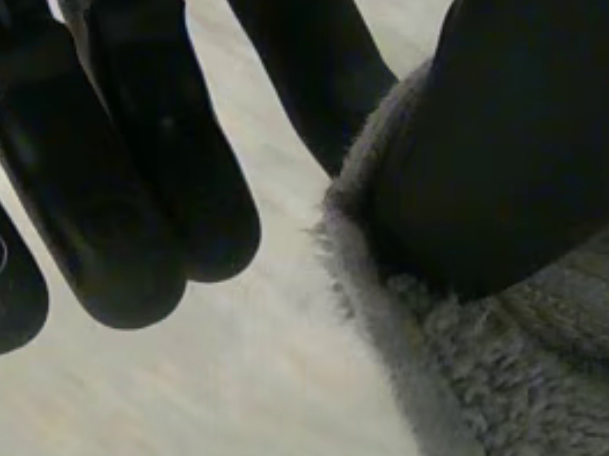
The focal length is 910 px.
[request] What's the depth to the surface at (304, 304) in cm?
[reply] 55.8
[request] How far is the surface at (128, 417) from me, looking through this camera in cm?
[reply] 54.8
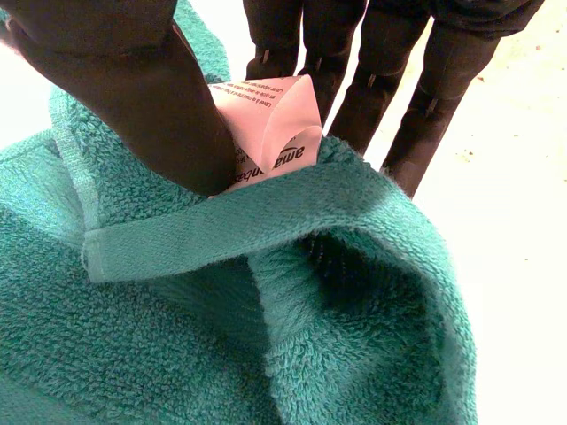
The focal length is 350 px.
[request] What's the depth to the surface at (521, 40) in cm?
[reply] 51.6
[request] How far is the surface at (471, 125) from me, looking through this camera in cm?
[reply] 57.2
